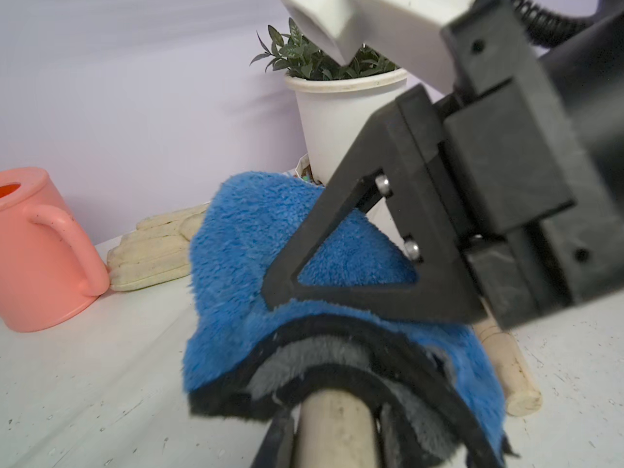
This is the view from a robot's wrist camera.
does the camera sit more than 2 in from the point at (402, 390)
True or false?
True.
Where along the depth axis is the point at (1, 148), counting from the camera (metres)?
0.400 m.
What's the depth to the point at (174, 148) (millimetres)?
480 mm.
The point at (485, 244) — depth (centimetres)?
7.5 cm.
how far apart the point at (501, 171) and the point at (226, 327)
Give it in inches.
4.0 in.
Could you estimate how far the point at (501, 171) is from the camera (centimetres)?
6.6 cm.
